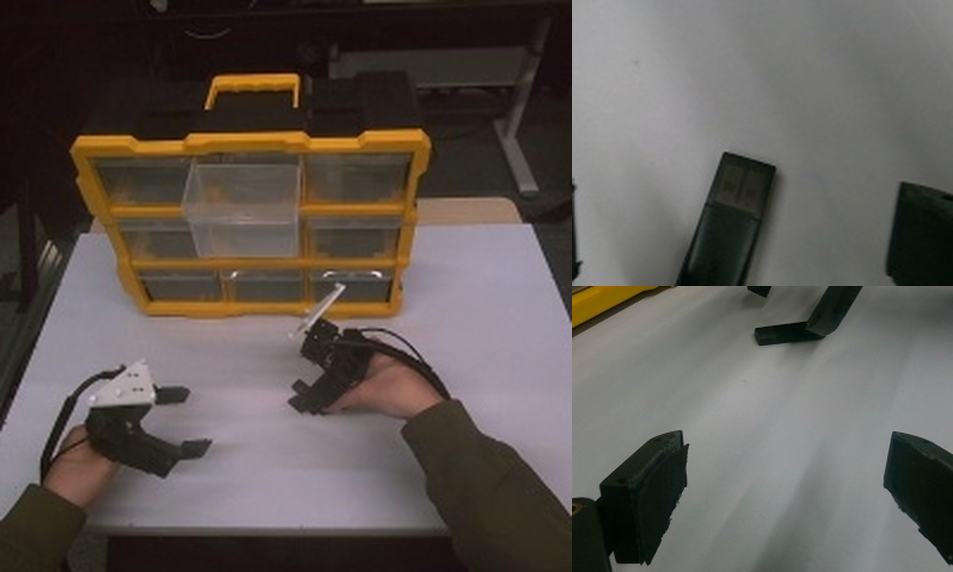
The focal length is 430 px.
The distance from the camera to the small black USB stick @ [719, 277] is 11.2 centimeters.
Seen from the camera, pixel [652, 115] lies at a depth of 13.3 centimeters.
The real-world distance between the small black USB stick @ [719, 277] and pixel [600, 70] is approximately 7.7 centimeters.
Looking through the camera, pixel [908, 231] is about 9.2 centimeters away.
Pixel [801, 194] has a depth from the camera of 12.9 centimeters.
A straight line from pixel [801, 194] to pixel [652, 115] would be 5.2 centimeters long.
From pixel [752, 265] to pixel [908, 231] it is 4.7 centimeters.
Going straight from pixel [752, 125] to pixel [748, 285] covers 4.8 centimeters.
